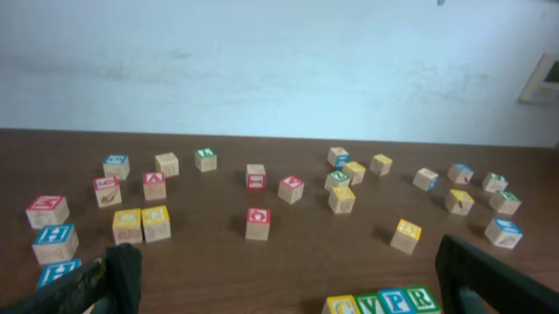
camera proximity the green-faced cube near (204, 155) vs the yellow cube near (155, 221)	yellow cube
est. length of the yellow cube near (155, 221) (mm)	42
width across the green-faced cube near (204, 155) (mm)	39
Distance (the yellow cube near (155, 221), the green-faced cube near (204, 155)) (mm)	181
